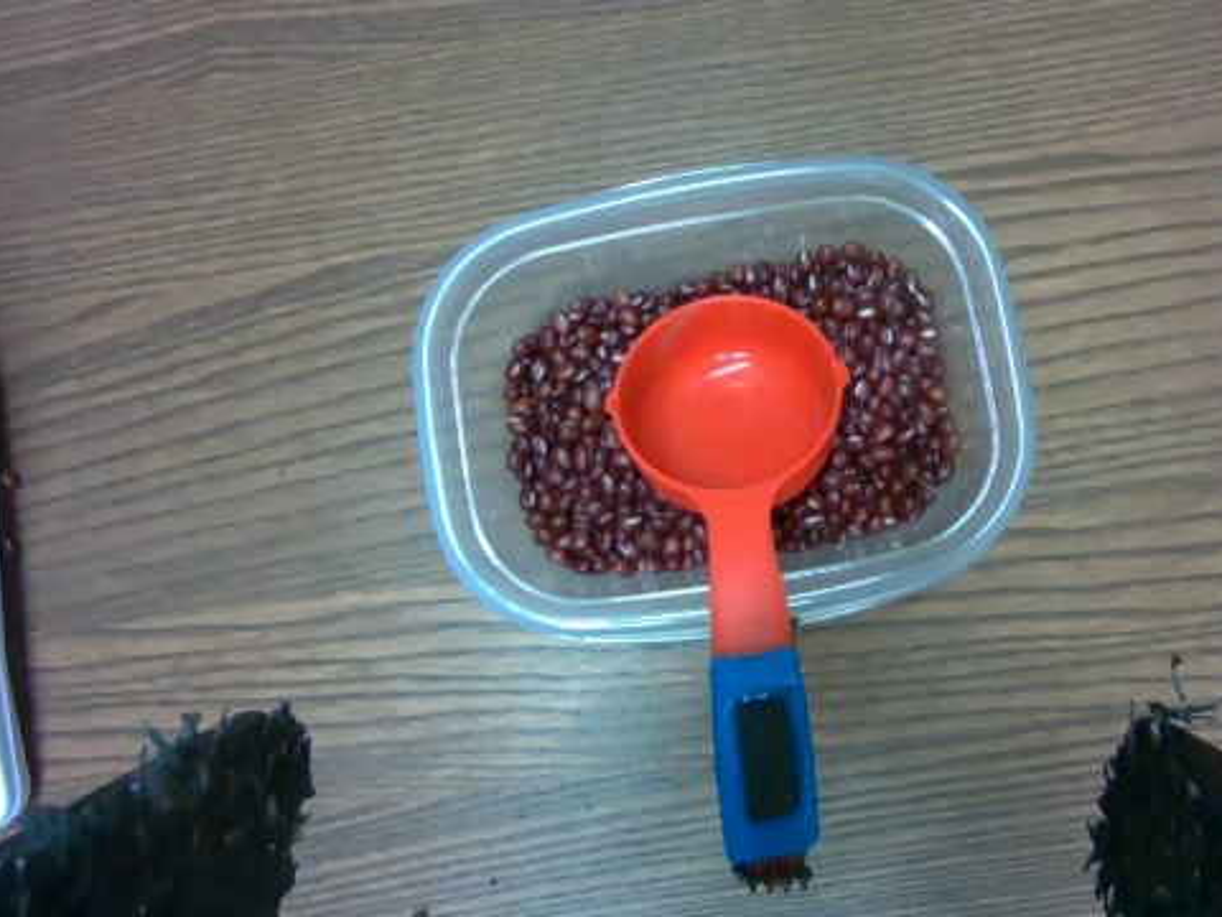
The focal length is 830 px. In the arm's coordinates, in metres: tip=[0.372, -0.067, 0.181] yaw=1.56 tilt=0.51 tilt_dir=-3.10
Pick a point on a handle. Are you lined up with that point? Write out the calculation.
Handle: at (749, 584)
Where the gripper would land: (731, 635)
Gap right in the image ≈ 0.005 m
Gap up in the image ≈ 0.012 m
Image right, in the arm's axes = (cos(yaw), sin(yaw)) = (cos(1.56), sin(1.56)) = (0.011, 1.000)
Image up, in the arm's axes = (-sin(yaw), cos(yaw)) = (-1.000, 0.011)
Move = gap right × image right + gap up × image up = 0.005 × (0.011, 1.000) + 0.012 × (-1.000, 0.011) = (-0.012, 0.005) m
Goal = tip + move = (0.372, -0.067) + (-0.012, 0.005) = (0.360, -0.062) m
Length of the move = √((-0.012)² + 0.005²) = 0.013 m
Lined up (within 0.02 m)? 0.013 < 0.02, so yes
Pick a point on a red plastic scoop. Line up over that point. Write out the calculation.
Red plastic scoop: at (731, 380)
Where the gripper would land: (731, 635)
Gap right in the image ≈ -0.001 m
Gap up in the image ≈ 0.071 m
Image right, in the arm's axes = (cos(yaw), sin(yaw)) = (cos(1.56), sin(1.56)) = (0.011, 1.000)
Image up, in the arm's axes = (-sin(yaw), cos(yaw)) = (-1.000, 0.011)
Move = gap right × image right + gap up × image up = -0.001 × (0.011, 1.000) + 0.071 × (-1.000, 0.011) = (-0.071, 0.000) m
Goal = tip + move = (0.372, -0.067) + (-0.071, 0.000) = (0.301, -0.067) m
Length of the move = √((-0.071)² + 0.000²) = 0.071 m
Lined up already (within 0.02 m)? 0.071 ≥ 0.02, so no
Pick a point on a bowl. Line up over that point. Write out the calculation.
Bowl: at (658, 233)
Where the gripper would land: (731, 635)
Gap right in the image ≈ -0.021 m
Gap up in the image ≈ 0.107 m
Image right, in the arm's axes = (cos(yaw), sin(yaw)) = (cos(1.56), sin(1.56)) = (0.011, 1.000)
Image up, in the arm's axes = (-sin(yaw), cos(yaw)) = (-1.000, 0.011)
Move = gap right × image right + gap up × image up = -0.021 × (0.011, 1.000) + 0.107 × (-1.000, 0.011) = (-0.107, -0.020) m
Goal = tip + move = (0.372, -0.067) + (-0.107, -0.020) = (0.265, -0.087) m
Length of the move = √((-0.107)² + (-0.020)²) = 0.109 m
Lined up already (within 0.02 m)? 0.109 ≥ 0.02, so no
